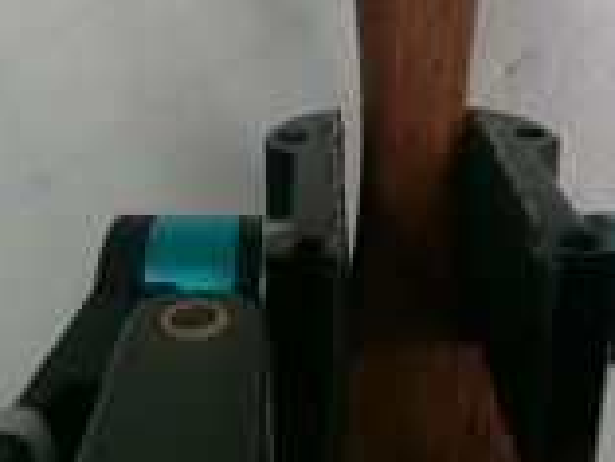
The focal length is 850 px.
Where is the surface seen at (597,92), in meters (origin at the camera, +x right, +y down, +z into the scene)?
(0.045, -0.022, 0.130)

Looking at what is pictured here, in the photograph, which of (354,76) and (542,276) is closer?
(542,276)

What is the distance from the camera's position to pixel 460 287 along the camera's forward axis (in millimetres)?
93

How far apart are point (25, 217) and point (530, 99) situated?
0.080 metres

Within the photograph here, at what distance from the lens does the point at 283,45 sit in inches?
5.21

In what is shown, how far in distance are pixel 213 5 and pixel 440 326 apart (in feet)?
0.224

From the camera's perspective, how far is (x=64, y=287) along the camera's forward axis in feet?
0.430

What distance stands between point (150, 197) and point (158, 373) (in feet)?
0.237

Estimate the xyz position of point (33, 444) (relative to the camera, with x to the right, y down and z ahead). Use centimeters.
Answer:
(-2.0, 1.5, 6.3)

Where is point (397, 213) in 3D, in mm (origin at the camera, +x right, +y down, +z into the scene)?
(10, -2, 91)

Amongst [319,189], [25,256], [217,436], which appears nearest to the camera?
[217,436]

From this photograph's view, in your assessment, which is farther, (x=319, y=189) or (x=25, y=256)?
(x=25, y=256)

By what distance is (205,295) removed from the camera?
0.071 m

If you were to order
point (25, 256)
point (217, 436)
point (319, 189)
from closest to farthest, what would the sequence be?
point (217, 436)
point (319, 189)
point (25, 256)

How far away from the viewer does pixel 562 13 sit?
131 millimetres

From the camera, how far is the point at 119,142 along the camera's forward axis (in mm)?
132

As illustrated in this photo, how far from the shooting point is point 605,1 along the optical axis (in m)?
0.131

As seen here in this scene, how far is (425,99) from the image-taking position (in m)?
0.089

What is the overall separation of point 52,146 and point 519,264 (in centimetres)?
8.2

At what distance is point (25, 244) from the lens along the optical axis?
13.2 cm

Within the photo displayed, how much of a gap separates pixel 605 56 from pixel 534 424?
0.244 ft
